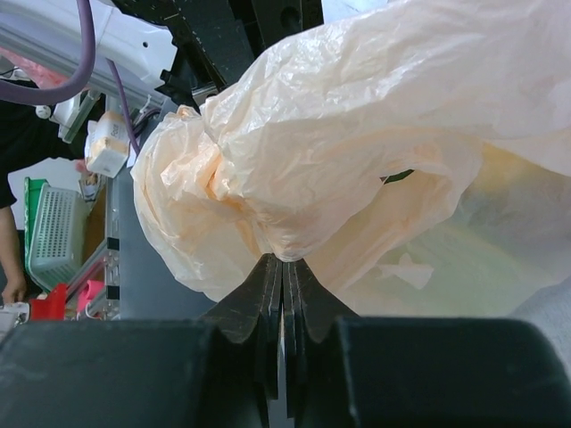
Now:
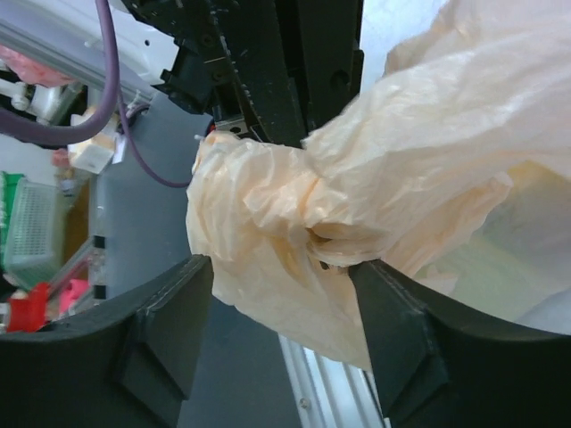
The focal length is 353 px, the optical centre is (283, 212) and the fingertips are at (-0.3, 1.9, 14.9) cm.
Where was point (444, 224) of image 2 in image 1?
[409, 209]
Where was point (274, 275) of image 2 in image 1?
[239, 258]
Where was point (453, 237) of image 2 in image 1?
[419, 223]
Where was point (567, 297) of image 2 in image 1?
[569, 294]
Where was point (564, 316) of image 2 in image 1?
[565, 315]
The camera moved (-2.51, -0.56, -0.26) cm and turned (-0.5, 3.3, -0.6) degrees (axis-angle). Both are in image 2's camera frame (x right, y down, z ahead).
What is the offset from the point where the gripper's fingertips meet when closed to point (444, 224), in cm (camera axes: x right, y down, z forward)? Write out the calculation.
In image 1: (409, 209)
Lens distortion: small
Corrected for the turn = (409, 209) rotated by (0.5, -3.3, 0.6) degrees = (387, 207)
Disparity in x = 387 - 444 = -57 px
Pixels from centre = 387 - 283 = 104 px
Depth = (focal length * move right - pixels from centre * move ahead) / disparity = (353 * (-2.51) - 104 * (-0.26)) / (-57) = (-886.03 - (-27.04)) / (-57) = -858.99 / (-57) = 15.1 cm
Right of the camera = (x - centre x) * depth / focal length = (444 - 283) * 15.1 / 353 = 6.9 cm
Down from the camera = (y - centre y) * depth / focal length = (224 - 212) * 15.1 / 353 = 0.5 cm
From the fingertips = (right, down, depth) - fingertips = (6.9, 0.5, 15.1) - (-0.3, 1.9, 14.9) = (7.2, -1.4, 0.2) cm
If I closed now, would that point be between the fingertips? no
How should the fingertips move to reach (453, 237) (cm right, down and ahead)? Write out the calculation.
In image 1: (419, 223)
Lens distortion: small
Corrected for the turn = (419, 223) rotated by (0.5, -3.3, 0.6) degrees = (396, 221)
Disparity in x = 396 - 453 = -57 px
Pixels from centre = 396 - 283 = 113 px
Depth = (focal length * move right - pixels from centre * move ahead) / disparity = (353 * (-2.51) - 113 * (-0.26)) / (-57) = (-886.03 - (-29.38)) / (-57) = -856.65 / (-57) = 15.0 cm
Right of the camera = (x - centre x) * depth / focal length = (453 - 283) * 15.0 / 353 = 7.2 cm
Down from the camera = (y - centre y) * depth / focal length = (237 - 212) * 15.0 / 353 = 1.1 cm
From the fingertips = (right, down, depth) - fingertips = (7.2, 1.1, 15.0) - (-0.3, 1.9, 14.9) = (7.5, -0.8, 0.1) cm
If I closed now, would that point be between the fingertips? no
